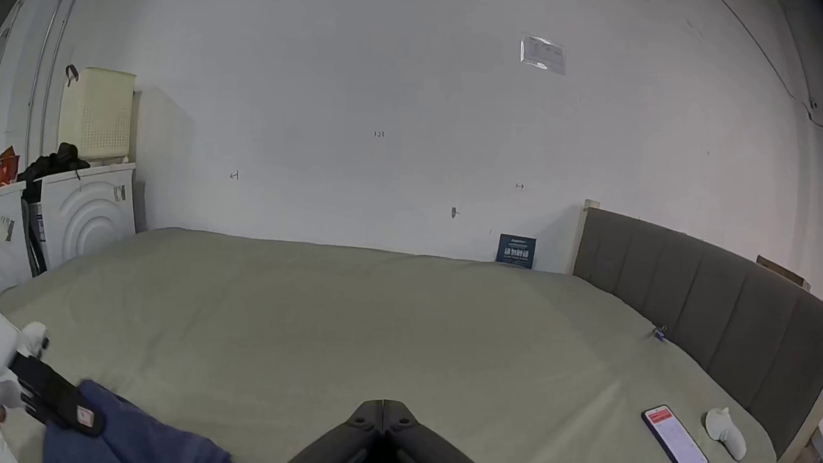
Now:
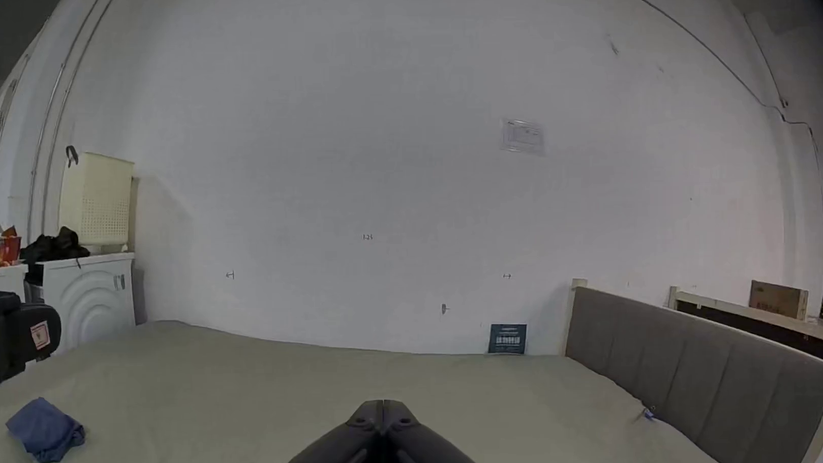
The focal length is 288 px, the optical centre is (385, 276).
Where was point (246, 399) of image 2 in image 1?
[246, 284]
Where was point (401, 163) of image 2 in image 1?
[417, 65]
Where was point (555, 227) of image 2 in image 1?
[571, 146]
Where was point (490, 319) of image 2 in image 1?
[499, 228]
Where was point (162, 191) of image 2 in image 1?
[165, 99]
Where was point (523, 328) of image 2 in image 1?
[532, 242]
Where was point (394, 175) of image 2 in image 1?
[409, 75]
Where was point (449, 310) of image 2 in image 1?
[459, 214]
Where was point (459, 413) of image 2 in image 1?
[468, 305]
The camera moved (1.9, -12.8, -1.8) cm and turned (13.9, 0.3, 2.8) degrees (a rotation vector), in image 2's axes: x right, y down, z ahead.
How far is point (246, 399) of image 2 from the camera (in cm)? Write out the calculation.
Same point in image 1: (246, 284)
Lens distortion: too large to triangulate
Estimated depth: about 66.7 cm
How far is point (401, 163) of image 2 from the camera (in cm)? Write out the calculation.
Same point in image 1: (417, 65)
Lens distortion: too large to triangulate
Estimated depth: about 114.4 cm
